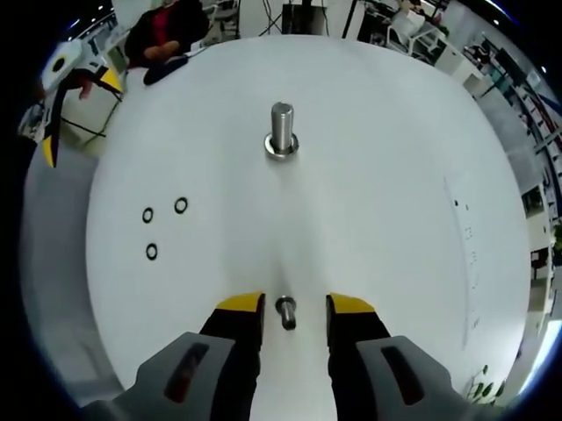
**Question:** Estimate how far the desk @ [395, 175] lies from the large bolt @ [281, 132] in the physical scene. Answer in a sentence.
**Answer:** The desk @ [395, 175] lies at a distance from the large bolt @ [281, 132] of about 6 in.

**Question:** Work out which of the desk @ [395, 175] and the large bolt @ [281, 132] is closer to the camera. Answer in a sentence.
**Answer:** Looking at the desk @ [395, 175] and the large bolt @ [281, 132], what sits nearer the lens is the large bolt.

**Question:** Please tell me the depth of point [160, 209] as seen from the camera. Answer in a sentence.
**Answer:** The camera is separated from point [160, 209] by 7 in.

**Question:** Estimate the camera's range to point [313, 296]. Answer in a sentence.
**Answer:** Looking through the camera, point [313, 296] is about 6 in away.

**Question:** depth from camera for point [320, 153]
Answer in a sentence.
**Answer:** In camera coordinates, point [320, 153] has a depth of 8 in.

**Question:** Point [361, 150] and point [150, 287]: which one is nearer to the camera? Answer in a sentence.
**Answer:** For point [361, 150] versus point [150, 287], closer to the camera is point [150, 287].

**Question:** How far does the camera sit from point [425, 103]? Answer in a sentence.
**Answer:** The distance between the camera and point [425, 103] comes out to 10 in.

